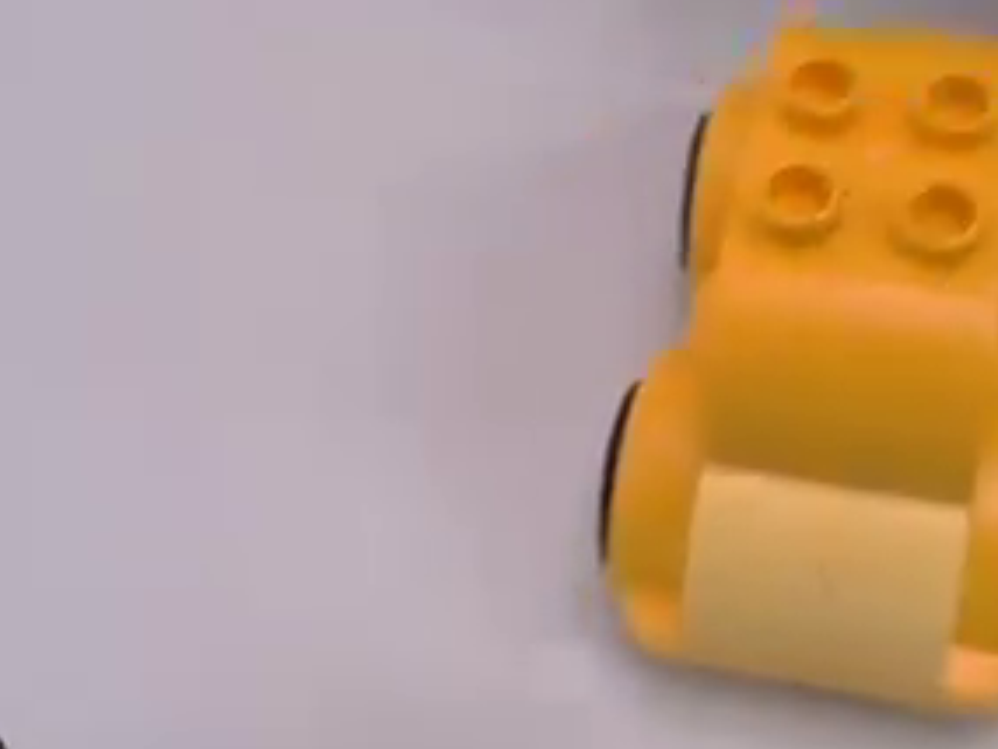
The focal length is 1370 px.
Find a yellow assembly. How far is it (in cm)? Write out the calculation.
Position in the image: (845, 481)
Edge pixels: (823, 685), (904, 32)
Apparent span = √((904 − 823)² + (685 − 32)²) = 658 px
Physical span ≈ 8.0 cm
Depth = focal length × physical span / apparent span = 1370 × 8.0 / 658 = 16.7 cm
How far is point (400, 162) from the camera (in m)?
0.236
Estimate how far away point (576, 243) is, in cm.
22.4
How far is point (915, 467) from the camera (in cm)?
15.5
